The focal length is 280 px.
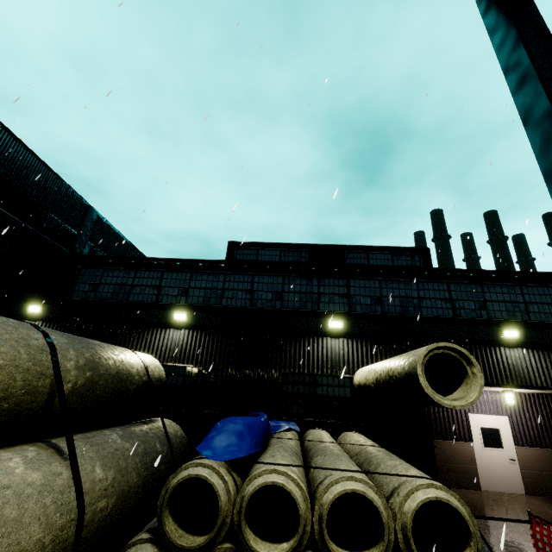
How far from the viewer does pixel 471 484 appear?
995cm

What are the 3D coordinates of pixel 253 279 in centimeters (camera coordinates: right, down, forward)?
(-95, 16, 1143)

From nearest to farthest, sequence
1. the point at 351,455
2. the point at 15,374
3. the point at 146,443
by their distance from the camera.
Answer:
the point at 15,374 < the point at 146,443 < the point at 351,455

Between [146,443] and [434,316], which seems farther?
[434,316]

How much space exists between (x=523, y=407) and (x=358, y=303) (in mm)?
7606

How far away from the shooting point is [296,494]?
377 cm

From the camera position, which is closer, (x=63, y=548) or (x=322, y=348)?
(x=63, y=548)

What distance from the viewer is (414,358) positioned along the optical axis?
16.5 ft

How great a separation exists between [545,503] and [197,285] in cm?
1418

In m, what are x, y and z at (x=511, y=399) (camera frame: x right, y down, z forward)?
(8.26, 4.35, 9.70)

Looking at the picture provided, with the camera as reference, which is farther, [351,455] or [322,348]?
[322,348]

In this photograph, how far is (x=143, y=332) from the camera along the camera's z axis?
35.0 feet

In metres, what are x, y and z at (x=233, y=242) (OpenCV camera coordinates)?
(-2.39, -1.86, 15.45)

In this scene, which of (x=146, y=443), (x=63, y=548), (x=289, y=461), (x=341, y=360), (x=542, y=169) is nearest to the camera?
(x=542, y=169)

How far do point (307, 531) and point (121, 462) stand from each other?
10.9 ft

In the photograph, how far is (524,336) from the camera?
9883 millimetres

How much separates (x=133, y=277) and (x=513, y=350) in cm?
1482

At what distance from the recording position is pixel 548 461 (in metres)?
10.1

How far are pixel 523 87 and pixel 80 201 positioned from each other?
82.6ft

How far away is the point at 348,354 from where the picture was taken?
9953 mm

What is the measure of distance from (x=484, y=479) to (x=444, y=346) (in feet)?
30.2

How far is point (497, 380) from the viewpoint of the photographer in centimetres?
939

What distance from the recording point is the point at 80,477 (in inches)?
153
